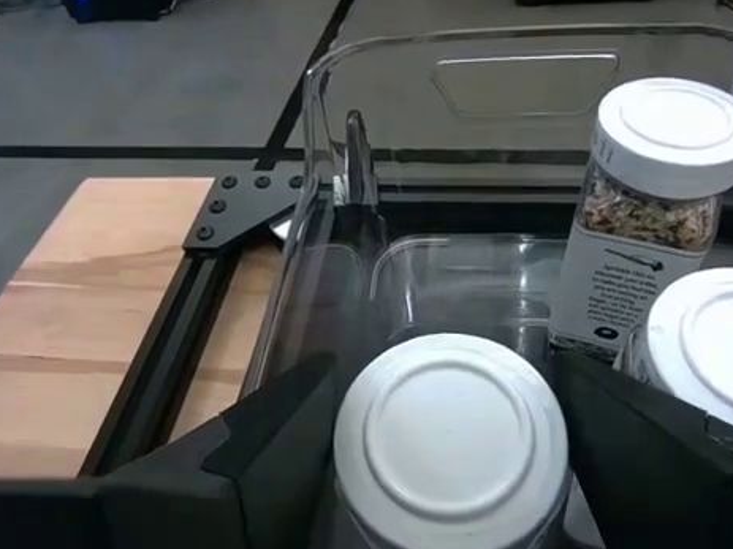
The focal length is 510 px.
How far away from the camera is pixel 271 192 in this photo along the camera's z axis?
28.9cm

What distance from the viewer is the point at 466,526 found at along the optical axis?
77 mm

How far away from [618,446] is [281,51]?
243.5 cm

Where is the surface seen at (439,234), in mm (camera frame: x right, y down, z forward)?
(39, -21, 274)

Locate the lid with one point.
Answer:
(363, 465)

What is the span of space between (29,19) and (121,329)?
335.7 centimetres

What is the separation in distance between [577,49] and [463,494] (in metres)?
0.189

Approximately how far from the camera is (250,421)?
0.073 metres

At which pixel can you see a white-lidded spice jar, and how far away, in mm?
(453, 443), 83 mm

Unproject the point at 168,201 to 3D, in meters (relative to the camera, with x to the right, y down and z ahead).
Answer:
(-0.124, -0.046, 0.332)

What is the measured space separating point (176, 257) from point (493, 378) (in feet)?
0.814

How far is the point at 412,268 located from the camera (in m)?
0.265

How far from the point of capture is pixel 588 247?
0.169 meters

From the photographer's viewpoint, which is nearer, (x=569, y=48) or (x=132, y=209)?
(x=569, y=48)

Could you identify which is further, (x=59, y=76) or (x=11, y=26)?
(x=11, y=26)

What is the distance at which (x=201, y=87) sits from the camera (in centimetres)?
214.7

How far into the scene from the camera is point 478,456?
0.082 meters

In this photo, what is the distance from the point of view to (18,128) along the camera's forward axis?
2.123 meters

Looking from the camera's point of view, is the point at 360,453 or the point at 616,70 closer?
the point at 360,453
